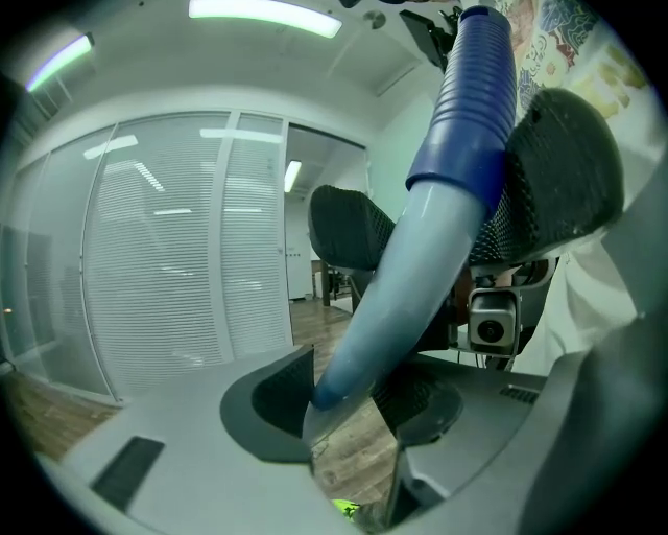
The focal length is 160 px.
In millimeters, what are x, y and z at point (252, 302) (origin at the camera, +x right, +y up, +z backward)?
(-608, -247, -1016)

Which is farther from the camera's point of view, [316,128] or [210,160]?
[316,128]

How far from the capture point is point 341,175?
2.947 m

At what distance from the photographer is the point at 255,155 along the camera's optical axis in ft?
3.327

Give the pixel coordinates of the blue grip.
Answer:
(475, 95)

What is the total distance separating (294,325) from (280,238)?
7.148 ft

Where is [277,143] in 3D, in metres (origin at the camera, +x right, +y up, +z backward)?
(-0.524, 1.056, -1.095)

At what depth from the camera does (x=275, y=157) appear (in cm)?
109.2

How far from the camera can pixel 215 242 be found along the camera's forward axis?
90.1cm

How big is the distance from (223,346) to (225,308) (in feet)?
0.898

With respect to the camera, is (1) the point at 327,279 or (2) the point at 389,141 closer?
(2) the point at 389,141

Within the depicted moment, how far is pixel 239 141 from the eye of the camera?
37.12 inches

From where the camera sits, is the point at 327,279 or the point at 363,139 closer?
the point at 363,139

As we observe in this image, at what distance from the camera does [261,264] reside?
105.8 centimetres

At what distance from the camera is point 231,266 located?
95.6cm

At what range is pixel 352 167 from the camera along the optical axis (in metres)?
2.613

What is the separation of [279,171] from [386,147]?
104.6 cm

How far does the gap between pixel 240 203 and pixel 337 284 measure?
388.6cm
